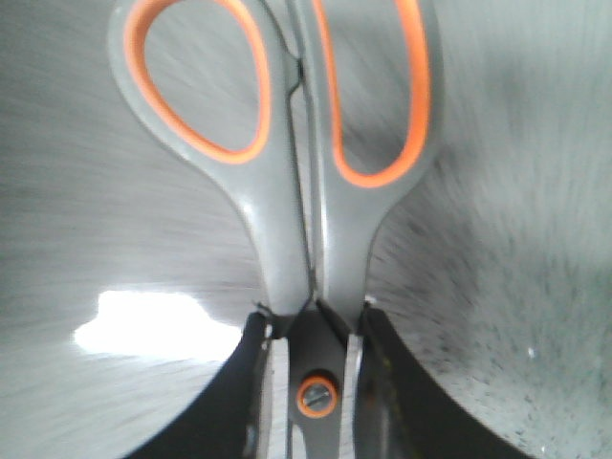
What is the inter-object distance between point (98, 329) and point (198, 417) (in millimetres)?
148

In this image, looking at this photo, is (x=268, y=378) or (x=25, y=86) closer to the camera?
(x=268, y=378)

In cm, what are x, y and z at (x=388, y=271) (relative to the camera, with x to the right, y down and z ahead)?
(3.4, 2.2, 19.9)

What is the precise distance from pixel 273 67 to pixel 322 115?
15 mm

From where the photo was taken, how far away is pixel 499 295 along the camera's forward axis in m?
0.199

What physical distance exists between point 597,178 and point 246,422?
7.51 inches

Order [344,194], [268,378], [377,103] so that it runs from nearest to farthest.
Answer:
[268,378], [344,194], [377,103]

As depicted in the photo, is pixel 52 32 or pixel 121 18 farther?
pixel 52 32

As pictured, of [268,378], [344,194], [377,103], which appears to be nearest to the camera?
[268,378]

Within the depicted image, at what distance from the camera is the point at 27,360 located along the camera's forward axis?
0.656 feet

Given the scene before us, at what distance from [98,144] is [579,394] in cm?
22.8

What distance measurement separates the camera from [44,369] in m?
0.200

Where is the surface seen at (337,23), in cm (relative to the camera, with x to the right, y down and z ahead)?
(1.2, -8.2, 19.8)

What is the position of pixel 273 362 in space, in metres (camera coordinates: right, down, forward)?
(-0.007, 0.027, 0.089)

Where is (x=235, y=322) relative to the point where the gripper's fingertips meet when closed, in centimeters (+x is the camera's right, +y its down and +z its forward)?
(-3.2, 1.2, 8.3)

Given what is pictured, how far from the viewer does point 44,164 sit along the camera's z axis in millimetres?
201

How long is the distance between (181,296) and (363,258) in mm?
112

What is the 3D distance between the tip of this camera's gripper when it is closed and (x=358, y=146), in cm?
10.0

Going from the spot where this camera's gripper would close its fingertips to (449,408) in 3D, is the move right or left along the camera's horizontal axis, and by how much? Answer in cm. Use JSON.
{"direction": "right", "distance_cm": 2.1}

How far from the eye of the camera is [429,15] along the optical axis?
111mm

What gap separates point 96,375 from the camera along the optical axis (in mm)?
200

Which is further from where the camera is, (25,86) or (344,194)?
(25,86)

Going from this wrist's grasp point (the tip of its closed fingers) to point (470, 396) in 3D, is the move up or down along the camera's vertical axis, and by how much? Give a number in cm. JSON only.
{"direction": "down", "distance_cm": 4.2}

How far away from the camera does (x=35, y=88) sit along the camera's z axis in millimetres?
201

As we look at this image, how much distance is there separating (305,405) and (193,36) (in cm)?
15.8

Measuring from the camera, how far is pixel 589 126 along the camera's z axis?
201 millimetres

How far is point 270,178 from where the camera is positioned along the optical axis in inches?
4.21
